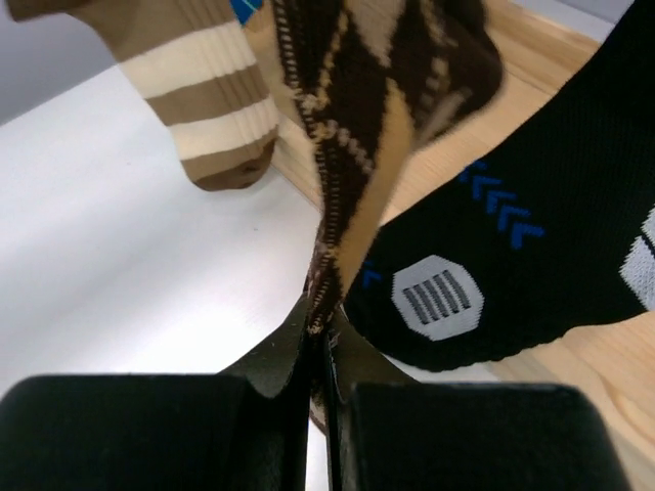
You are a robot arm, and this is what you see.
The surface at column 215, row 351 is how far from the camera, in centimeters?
Roughly 25.7 cm.
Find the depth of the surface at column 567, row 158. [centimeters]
Looks like 13.1 cm.
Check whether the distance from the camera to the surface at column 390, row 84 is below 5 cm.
no
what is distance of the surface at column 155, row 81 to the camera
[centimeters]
Looks like 21.3 cm.
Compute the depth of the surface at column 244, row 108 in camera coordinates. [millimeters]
Maybe 241 mm.
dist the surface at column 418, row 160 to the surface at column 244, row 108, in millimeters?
Estimated: 146 mm.
